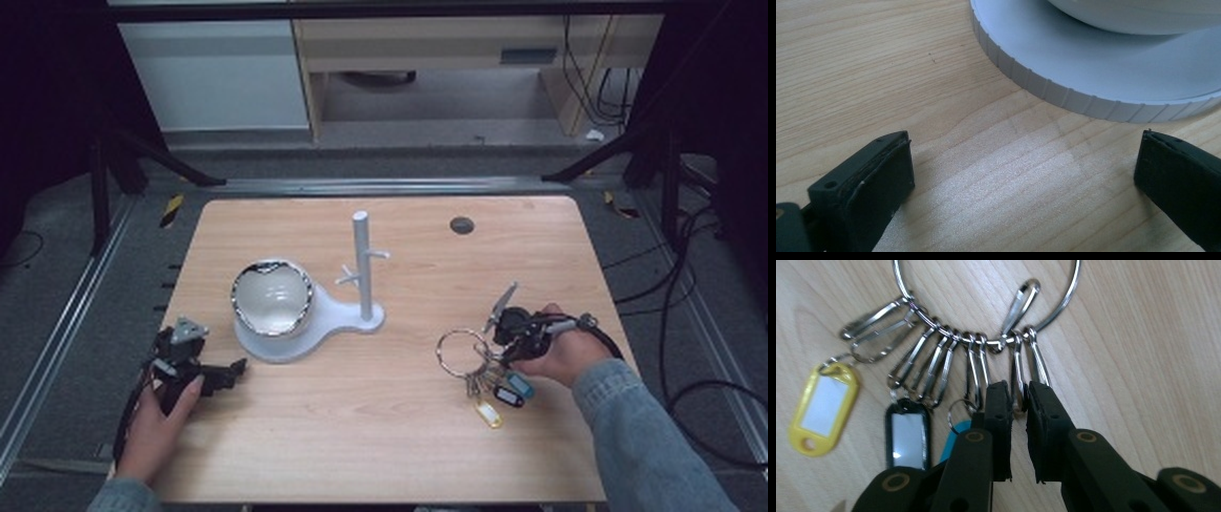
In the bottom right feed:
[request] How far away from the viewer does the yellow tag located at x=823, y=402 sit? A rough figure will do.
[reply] approx. 11cm
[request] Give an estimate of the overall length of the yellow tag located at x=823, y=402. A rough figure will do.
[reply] approx. 5cm
